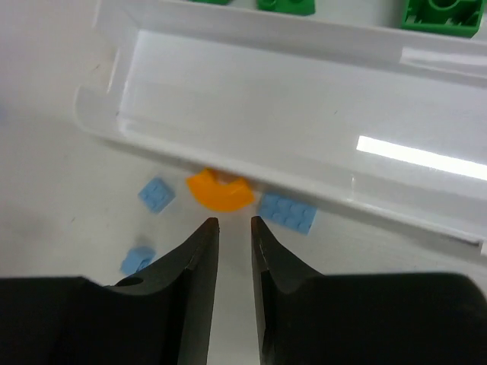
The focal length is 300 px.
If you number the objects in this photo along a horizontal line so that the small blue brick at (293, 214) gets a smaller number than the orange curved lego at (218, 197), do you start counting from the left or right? right
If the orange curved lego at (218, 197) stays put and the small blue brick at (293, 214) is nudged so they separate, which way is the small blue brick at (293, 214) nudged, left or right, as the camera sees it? right
